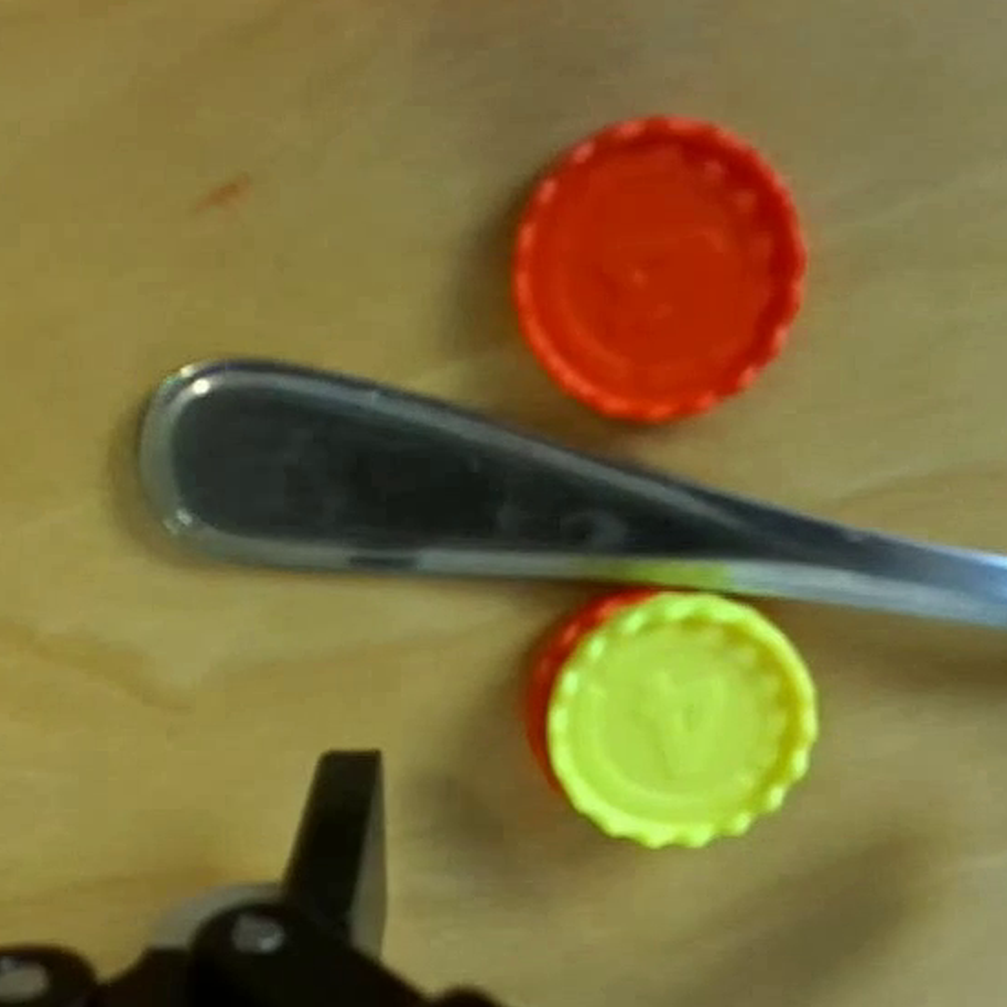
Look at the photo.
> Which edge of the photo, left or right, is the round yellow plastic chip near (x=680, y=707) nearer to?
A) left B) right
B
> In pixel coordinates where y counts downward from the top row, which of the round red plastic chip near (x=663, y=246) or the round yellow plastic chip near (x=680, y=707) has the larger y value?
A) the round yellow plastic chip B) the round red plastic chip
A
